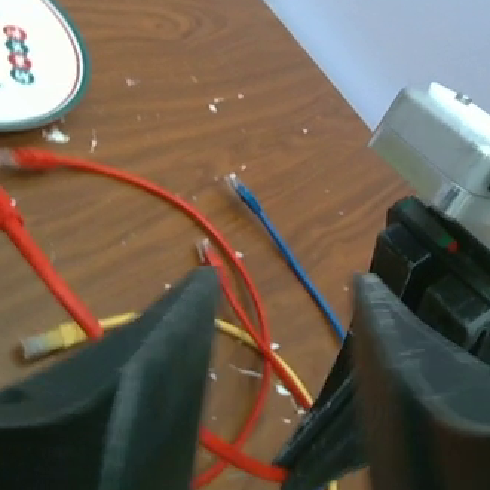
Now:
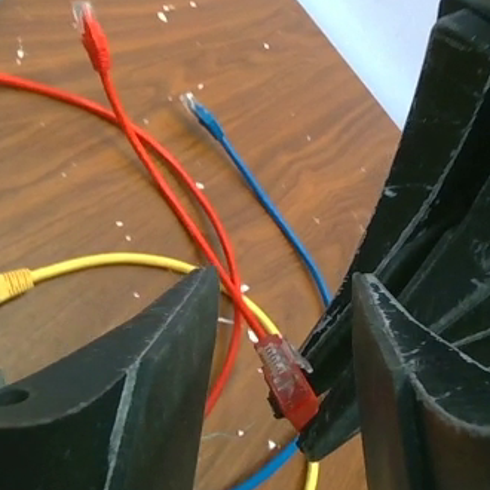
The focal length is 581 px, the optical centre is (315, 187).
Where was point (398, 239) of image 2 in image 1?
moved
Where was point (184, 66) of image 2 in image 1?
[230, 150]
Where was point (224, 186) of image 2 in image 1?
[261, 255]
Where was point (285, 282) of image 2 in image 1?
[313, 343]
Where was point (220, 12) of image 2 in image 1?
[264, 102]
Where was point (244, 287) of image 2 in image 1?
[274, 345]
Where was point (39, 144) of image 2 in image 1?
[105, 218]
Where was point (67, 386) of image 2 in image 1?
on the gripper
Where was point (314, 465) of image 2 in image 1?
out of view
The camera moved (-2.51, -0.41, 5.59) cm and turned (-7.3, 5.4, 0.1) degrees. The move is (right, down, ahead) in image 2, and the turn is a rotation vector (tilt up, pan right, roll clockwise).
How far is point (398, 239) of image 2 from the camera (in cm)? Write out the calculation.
Match in image 1: it moved, so can't triangulate
Estimated depth ≈ 15.5 cm
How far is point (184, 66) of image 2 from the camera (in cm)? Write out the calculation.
Match in image 1: (230, 150)
Lens distortion: small
Without the rotation = (230, 150) rotated by (7.3, -5.4, -0.1) degrees = (171, 73)
Disparity in x = 171 − 184 = -13 px
Pixels from centre = 171 − 315 = -144 px
Depth = (focal length × move right − pixels from centre × move ahead) / disparity = (581 × (-2.51) − (-144) × 5.59) / (-13) = (-1458.31 − (-804.96)) / (-13) = -653.35 / (-13) = 50.3 cm
